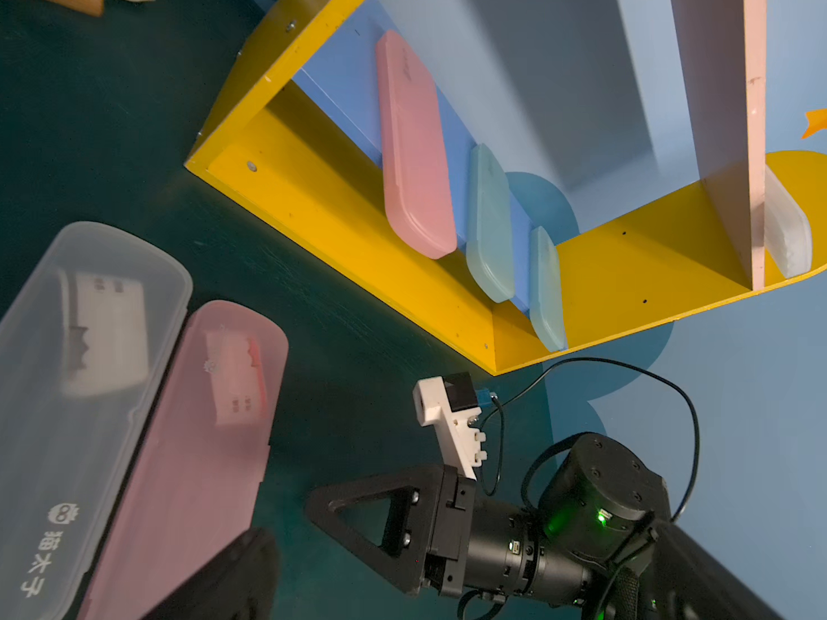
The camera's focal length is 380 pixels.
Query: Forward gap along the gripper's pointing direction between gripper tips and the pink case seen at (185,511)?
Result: 100 mm
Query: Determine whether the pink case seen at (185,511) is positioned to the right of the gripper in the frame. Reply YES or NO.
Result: NO
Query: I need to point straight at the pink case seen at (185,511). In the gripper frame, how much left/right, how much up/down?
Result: left: 177 mm / down: 122 mm
